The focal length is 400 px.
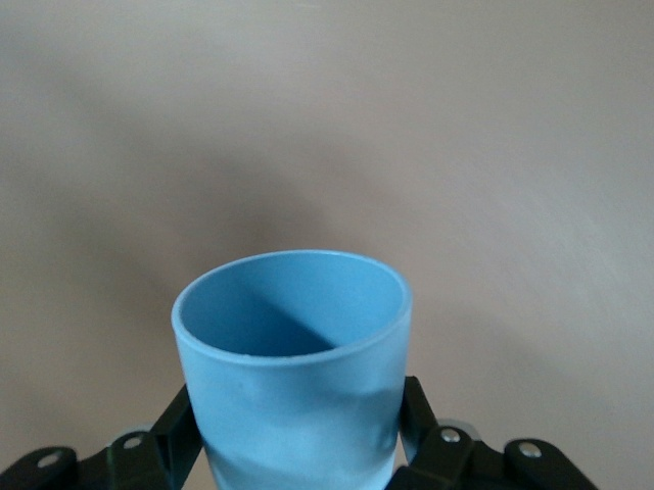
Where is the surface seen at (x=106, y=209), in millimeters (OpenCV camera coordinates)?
(-202, -33, 356)

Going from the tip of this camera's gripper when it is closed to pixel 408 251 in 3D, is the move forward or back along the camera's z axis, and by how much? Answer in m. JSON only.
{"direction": "forward", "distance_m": 0.145}

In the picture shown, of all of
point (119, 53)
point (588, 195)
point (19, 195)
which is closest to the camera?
point (588, 195)

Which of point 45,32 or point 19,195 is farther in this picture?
point 19,195

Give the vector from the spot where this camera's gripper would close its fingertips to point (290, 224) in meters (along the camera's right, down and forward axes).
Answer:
(-0.021, -0.078, 0.160)

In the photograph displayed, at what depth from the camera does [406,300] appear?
12.5 cm

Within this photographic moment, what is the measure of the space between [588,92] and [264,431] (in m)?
0.296

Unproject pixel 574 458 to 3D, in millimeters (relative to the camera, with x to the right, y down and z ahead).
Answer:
(193, 167, 308)

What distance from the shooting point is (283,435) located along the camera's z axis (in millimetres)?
105

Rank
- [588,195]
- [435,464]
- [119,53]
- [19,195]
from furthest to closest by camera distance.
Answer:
[19,195] > [119,53] > [588,195] > [435,464]

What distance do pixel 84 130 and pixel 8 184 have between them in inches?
4.11

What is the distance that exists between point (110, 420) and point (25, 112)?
0.306 metres

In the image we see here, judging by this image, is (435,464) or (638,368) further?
(638,368)

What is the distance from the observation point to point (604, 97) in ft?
0.870

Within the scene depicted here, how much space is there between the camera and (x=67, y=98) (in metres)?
0.347

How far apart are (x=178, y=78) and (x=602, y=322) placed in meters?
0.379

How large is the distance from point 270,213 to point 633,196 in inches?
10.43

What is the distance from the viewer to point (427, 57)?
0.929 feet

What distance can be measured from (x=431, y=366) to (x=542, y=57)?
24.2 cm

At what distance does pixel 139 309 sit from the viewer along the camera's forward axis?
0.367 m

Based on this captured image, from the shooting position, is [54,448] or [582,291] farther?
[582,291]

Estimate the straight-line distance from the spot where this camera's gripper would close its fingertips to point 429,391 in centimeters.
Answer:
19.4

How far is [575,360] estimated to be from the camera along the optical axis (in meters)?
0.296

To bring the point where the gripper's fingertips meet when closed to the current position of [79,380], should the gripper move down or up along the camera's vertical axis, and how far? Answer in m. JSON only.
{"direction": "down", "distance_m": 0.075}

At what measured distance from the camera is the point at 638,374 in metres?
0.289

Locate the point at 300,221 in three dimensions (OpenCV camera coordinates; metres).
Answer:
(-0.023, -0.021, 0.322)

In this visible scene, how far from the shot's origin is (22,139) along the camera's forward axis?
1.196ft
